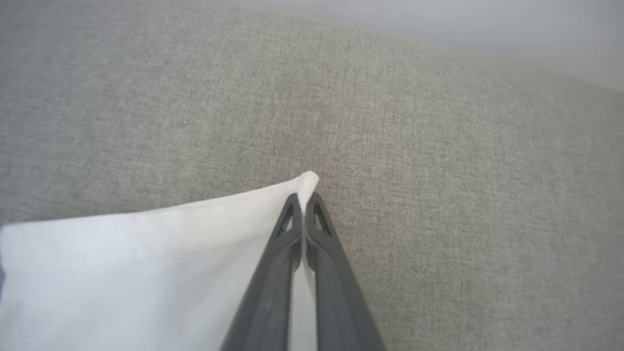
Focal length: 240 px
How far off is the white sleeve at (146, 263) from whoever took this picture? 9.6 cm
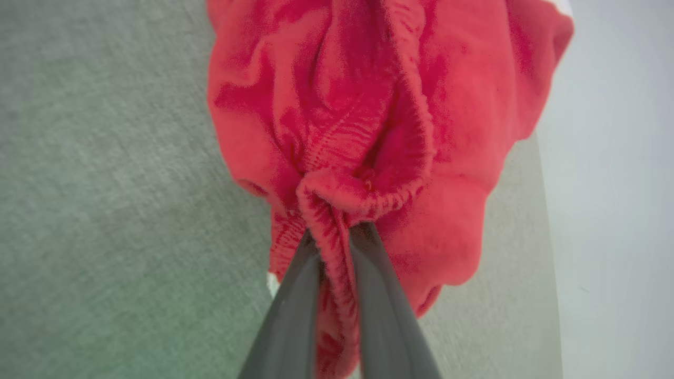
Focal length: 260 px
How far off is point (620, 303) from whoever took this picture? 44.3 cm
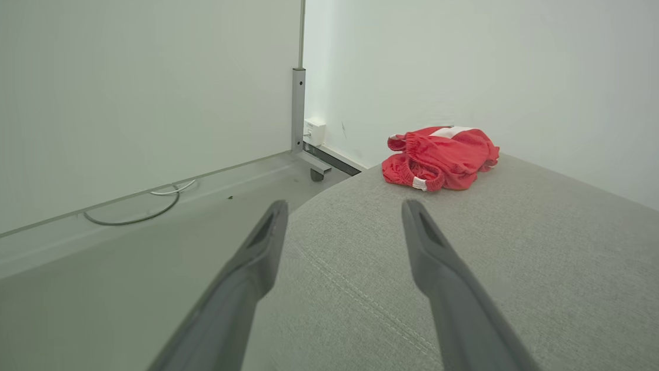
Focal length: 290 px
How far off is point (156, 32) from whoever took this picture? 66.5 cm
